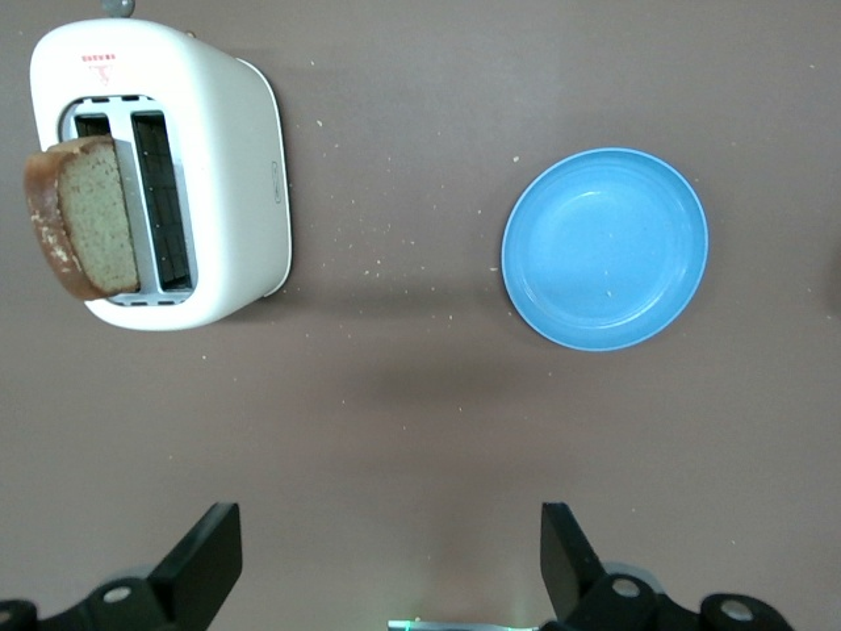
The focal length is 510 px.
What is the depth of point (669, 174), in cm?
47.4
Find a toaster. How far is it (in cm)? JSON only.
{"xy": [188, 111], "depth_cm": 35.2}
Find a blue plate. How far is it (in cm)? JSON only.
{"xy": [606, 242], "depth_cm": 51.0}
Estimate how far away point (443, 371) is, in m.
0.563
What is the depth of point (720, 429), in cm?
56.1
